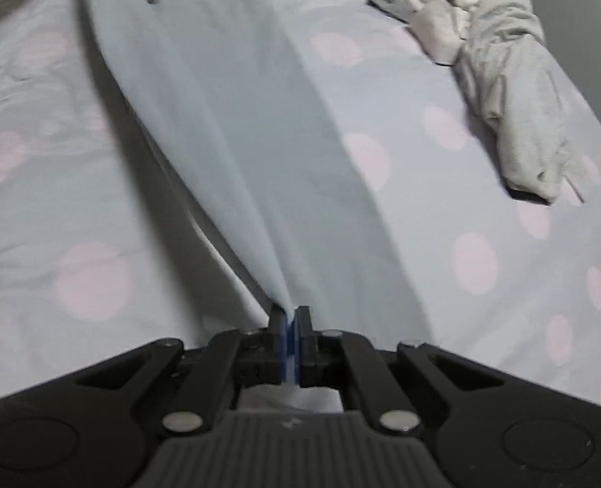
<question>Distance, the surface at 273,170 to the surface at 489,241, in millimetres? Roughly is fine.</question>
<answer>273</answer>
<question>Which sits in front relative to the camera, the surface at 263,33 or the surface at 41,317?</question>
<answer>surface at 41,317</answer>
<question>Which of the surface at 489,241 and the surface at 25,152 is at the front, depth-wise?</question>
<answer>surface at 25,152</answer>
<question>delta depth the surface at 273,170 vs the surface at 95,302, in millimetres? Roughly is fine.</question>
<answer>85</answer>
